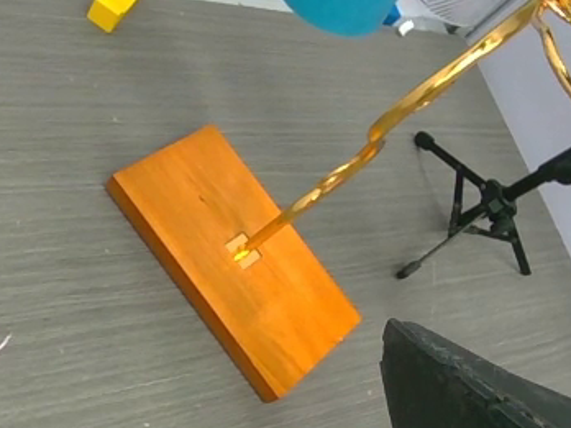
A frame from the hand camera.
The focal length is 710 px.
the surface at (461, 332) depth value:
70.9 cm
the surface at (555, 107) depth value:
91.8 cm
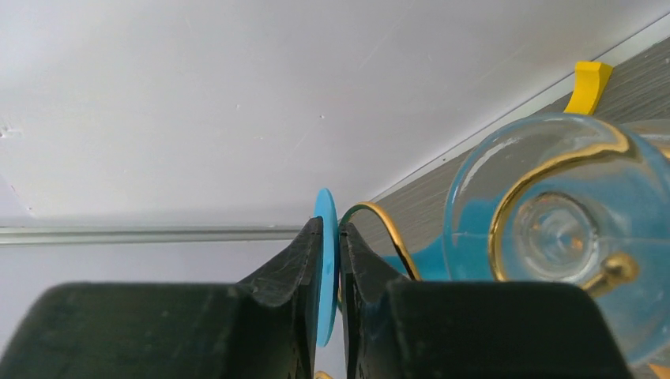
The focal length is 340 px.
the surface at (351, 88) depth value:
37.9 cm
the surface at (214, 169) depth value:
51.3 cm
